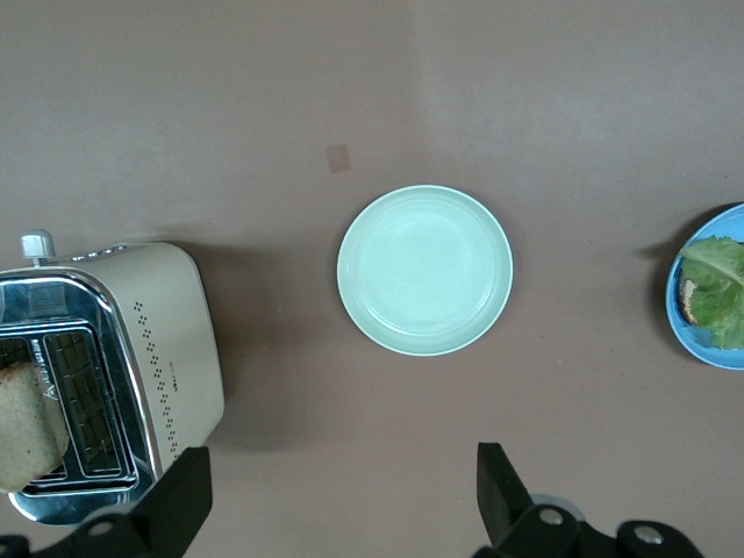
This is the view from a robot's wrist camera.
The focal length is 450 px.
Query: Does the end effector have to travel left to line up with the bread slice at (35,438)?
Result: Yep.
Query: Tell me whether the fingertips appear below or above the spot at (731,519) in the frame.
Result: Above.
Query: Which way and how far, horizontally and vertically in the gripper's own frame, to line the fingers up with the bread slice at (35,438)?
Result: Left 293 mm, down 96 mm.
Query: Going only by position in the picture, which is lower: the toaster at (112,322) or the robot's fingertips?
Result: The robot's fingertips.
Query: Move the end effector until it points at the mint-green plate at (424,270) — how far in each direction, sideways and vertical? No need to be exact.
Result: Right 67 mm, up 46 mm.
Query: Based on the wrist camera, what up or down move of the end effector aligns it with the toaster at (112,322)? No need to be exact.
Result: Up 11 mm.
